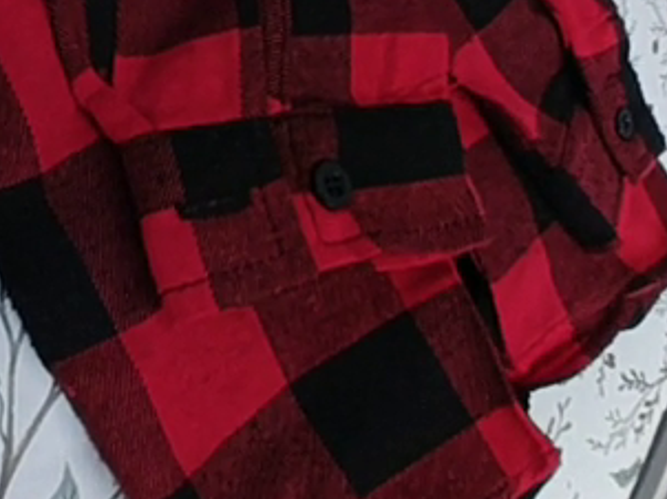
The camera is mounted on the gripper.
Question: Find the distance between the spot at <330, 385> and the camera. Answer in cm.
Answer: It's about 19.4 centimeters away.

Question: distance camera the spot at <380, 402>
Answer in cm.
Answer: Its depth is about 20.0 centimeters.

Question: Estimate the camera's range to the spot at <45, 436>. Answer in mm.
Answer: 160 millimeters, roughly.

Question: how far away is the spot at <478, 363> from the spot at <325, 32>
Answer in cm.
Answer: My estimate is 10.4 centimeters.

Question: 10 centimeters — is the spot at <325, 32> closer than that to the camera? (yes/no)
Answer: No

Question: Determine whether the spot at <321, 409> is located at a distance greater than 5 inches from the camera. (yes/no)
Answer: Yes

